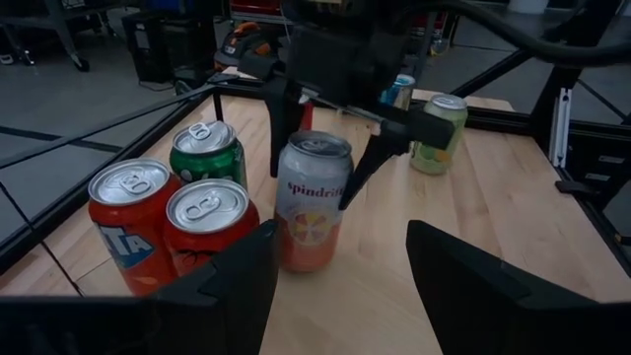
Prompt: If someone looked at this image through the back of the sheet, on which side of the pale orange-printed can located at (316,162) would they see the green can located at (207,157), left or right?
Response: Right.

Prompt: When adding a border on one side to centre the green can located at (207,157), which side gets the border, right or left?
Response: Left.

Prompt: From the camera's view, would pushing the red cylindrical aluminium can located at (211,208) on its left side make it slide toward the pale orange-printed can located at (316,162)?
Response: Yes.

